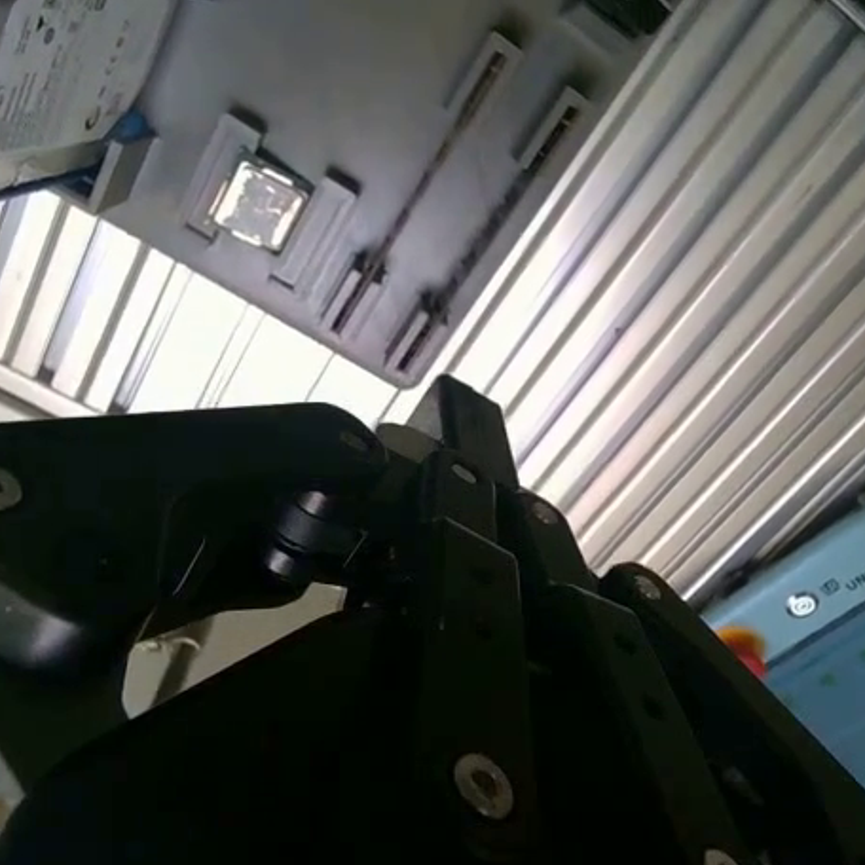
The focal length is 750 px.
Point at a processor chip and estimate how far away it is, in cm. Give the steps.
Position in the image: (260, 205)
Edges: (222, 187), (295, 223)
Apparent span = sqrt((295 - 222)^2 + (223 - 187)^2) = 81 px
Physical span ≈ 3.4 cm
Distance from the camera = focal length * physical span / apparent span = 750 * 3.4 / 81 = 31.5 cm
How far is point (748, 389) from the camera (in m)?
0.387
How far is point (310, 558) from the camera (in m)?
0.110
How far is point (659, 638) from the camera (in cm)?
10.7
